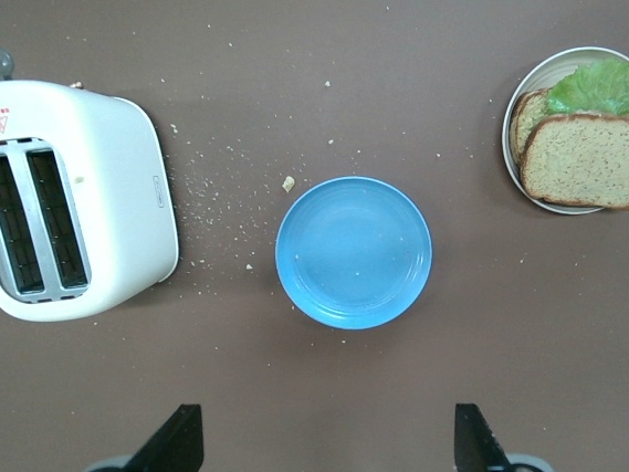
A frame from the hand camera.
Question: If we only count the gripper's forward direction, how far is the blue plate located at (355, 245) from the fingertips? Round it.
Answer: Roughly 40 centimetres ahead of the tips.

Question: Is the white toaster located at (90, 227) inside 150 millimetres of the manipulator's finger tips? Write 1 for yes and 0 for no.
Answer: 0

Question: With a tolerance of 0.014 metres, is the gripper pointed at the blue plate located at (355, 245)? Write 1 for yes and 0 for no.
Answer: 0

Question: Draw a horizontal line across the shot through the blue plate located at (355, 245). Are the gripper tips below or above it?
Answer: In the shot, the gripper tips are below the blue plate located at (355, 245).

